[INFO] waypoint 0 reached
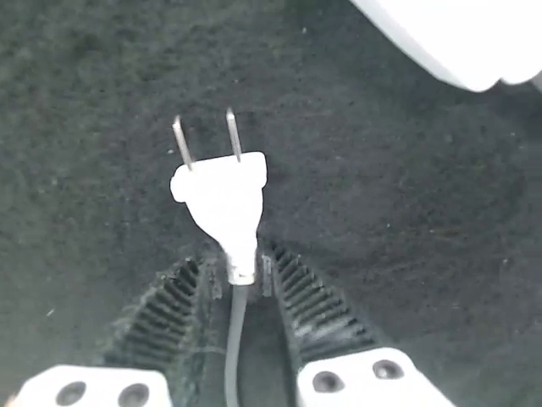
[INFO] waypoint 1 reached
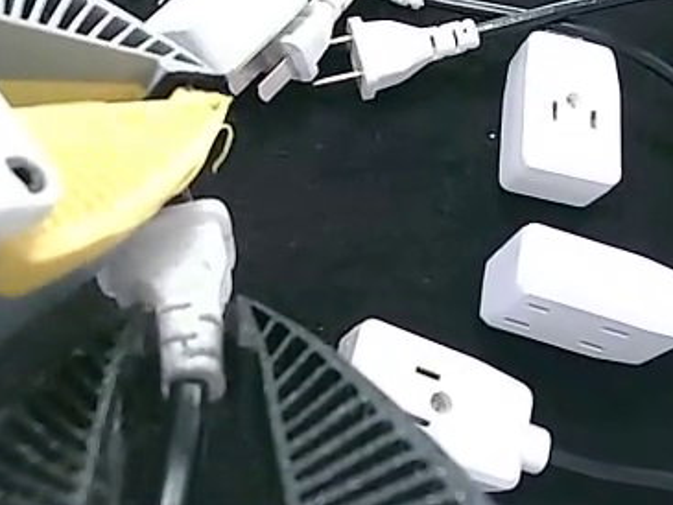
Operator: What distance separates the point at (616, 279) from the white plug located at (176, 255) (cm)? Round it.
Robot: 13 cm
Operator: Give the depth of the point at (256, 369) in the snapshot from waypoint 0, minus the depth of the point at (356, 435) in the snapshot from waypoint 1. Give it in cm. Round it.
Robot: 4 cm
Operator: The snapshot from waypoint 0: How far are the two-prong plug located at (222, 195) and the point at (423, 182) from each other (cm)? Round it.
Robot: 6 cm
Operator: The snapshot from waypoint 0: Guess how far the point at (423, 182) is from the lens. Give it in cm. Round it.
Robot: 11 cm
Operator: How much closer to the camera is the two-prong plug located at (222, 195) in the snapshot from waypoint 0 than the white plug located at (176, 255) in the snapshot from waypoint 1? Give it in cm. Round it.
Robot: 3 cm
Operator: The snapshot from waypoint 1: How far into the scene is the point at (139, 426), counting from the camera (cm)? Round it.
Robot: 11 cm
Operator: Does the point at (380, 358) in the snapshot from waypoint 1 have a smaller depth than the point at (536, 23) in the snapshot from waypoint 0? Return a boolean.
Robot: false
